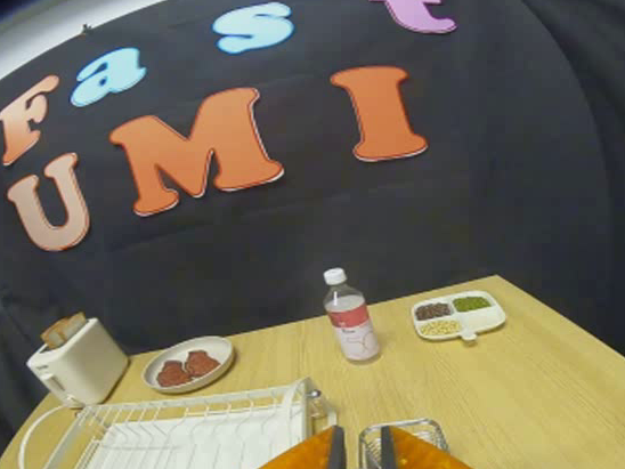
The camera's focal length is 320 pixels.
The white toaster located at (79, 362) sits 46.6 centimetres from the camera.
Weighing point (175, 333) against point (73, 355) for camera distance, the nearer is point (73, 355).
Relative to the camera, point (91, 396) sits at a depth of 46.4 centimetres.
Seen from the camera, point (137, 341) lies further off than point (97, 337) by about 13.5 centimetres.
The depth of point (207, 309) is 68.0 centimetres.
The distance from the camera to point (216, 340) comes out to 63.3 centimetres.
